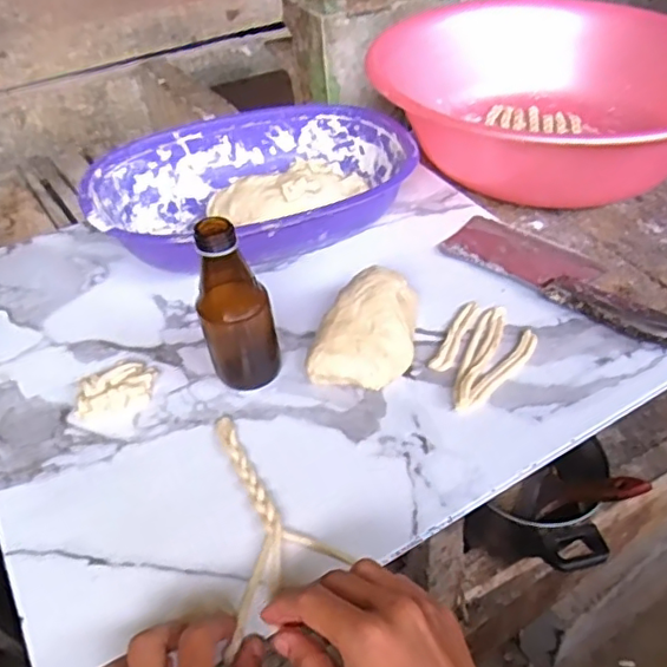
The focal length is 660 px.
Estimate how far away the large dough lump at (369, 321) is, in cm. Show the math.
Edges: (371, 266), (371, 390)
Real span ≈ 10.0 cm
Span in pixels = 390 - 266 = 124 px
Depth = focal length * real span / span in pixels = 660 * 10.0 / 124 = 53.2 cm
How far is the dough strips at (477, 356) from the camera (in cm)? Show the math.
Edges: (453, 407), (535, 332)
Real span ≈ 9.0 cm
Span in pixels = sqrt((535 - 453)^2 + (407 - 332)^2) = 111 px
Depth = focal length * real span / span in pixels = 660 * 9.0 / 111 = 53.5 cm
